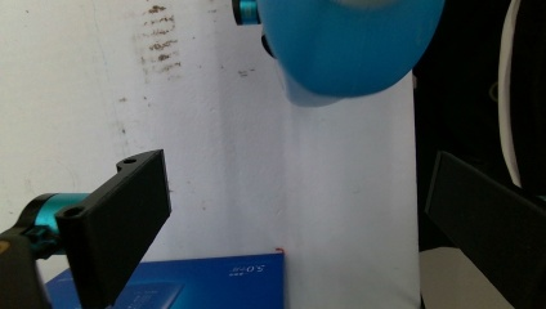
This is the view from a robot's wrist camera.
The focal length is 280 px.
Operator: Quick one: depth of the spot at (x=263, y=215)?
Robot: approximately 0.295 metres
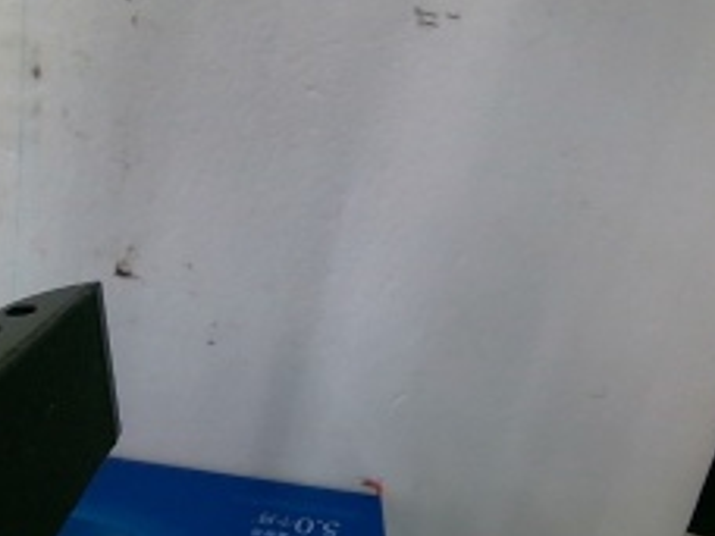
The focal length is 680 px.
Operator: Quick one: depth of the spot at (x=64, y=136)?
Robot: approximately 0.245 metres
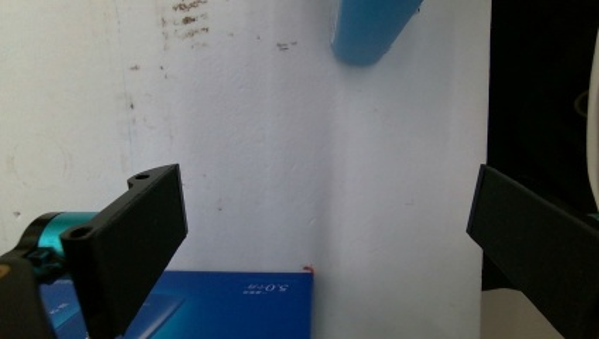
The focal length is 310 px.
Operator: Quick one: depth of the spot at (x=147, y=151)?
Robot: approximately 0.262 metres
